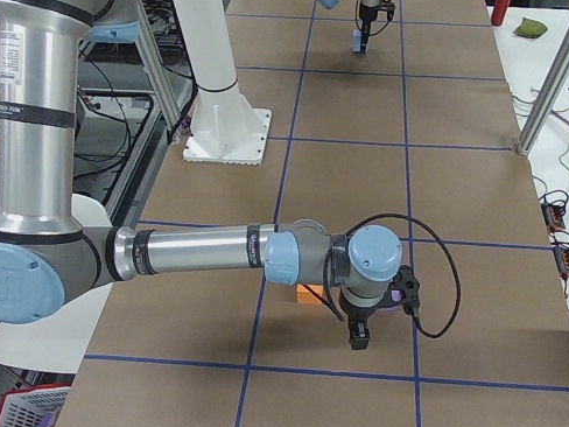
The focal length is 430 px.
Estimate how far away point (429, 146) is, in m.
1.456
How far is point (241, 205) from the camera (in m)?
1.303
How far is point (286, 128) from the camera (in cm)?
151.0
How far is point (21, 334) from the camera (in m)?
1.477
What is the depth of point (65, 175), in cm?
59.3
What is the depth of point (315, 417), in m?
0.955
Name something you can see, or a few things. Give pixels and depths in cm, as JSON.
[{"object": "green bean bag", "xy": [529, 28], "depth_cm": 203.5}, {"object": "white perforated basket", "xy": [21, 411], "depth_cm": 164.2}]
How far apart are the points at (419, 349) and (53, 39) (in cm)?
90.9
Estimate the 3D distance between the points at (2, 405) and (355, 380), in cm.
142.4
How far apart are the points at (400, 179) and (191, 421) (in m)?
0.903
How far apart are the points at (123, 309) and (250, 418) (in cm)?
44.0
